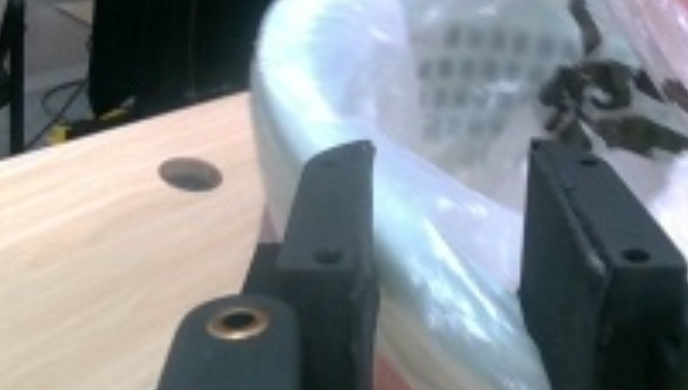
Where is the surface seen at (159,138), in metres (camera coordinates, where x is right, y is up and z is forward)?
(-0.154, 0.048, 0.630)

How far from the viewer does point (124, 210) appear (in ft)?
1.753

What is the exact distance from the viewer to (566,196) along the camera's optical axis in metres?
0.089

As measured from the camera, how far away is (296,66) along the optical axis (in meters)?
0.172

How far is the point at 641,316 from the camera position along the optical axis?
0.076 meters

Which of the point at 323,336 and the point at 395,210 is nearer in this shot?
the point at 323,336

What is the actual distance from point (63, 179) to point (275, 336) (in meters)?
0.519

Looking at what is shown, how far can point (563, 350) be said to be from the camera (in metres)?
0.088

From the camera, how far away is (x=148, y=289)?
473mm

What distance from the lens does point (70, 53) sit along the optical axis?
2171mm

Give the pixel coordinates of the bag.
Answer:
(453, 227)

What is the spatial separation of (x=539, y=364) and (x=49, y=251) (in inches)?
17.22

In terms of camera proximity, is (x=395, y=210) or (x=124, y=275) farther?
(x=124, y=275)

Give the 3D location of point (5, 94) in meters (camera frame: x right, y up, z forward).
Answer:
(-0.522, 0.158, 1.165)

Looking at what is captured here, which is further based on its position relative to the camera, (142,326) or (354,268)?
(142,326)

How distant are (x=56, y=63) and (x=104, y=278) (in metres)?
1.820

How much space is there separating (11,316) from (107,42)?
1306mm

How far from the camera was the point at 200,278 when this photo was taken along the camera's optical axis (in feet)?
1.617
